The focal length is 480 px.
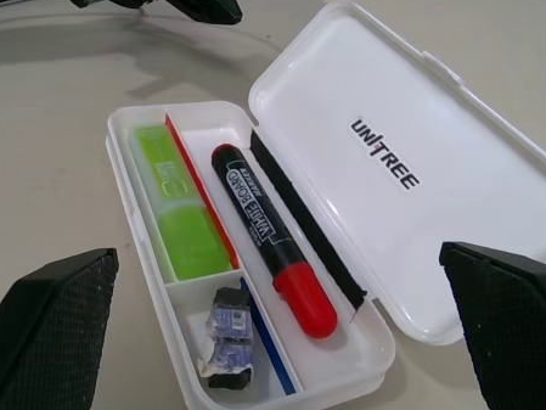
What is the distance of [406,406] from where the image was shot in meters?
0.20

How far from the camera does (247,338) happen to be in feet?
0.67

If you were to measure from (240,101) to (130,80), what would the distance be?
85 mm

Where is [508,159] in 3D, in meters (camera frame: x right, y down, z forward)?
(0.110, -0.021, 0.230)

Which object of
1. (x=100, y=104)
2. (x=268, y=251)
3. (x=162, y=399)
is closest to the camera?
(x=162, y=399)

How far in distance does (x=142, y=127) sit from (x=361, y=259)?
154 millimetres

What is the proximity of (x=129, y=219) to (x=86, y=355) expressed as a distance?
178 mm

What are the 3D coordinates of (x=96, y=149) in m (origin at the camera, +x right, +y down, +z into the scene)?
(-0.112, -0.035, 0.295)

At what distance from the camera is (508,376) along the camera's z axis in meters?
0.08

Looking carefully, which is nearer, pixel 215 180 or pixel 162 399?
pixel 162 399

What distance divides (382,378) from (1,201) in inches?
8.43

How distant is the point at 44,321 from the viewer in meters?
0.06

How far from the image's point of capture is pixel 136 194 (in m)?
0.27

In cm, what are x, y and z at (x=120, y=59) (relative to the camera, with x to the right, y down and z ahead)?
(-12.2, -11.7, 37.8)

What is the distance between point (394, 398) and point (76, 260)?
16.1 centimetres

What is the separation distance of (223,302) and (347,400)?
0.07 metres

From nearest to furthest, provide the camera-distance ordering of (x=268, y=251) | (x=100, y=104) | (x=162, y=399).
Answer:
(x=162, y=399) < (x=268, y=251) < (x=100, y=104)

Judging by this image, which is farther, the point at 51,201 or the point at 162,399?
the point at 51,201

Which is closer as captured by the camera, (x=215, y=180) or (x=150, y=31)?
(x=215, y=180)

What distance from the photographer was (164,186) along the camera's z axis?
0.844 feet

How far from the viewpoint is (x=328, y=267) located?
252 mm

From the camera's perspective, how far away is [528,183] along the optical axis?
22.2 centimetres

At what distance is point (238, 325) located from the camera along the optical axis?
0.21m
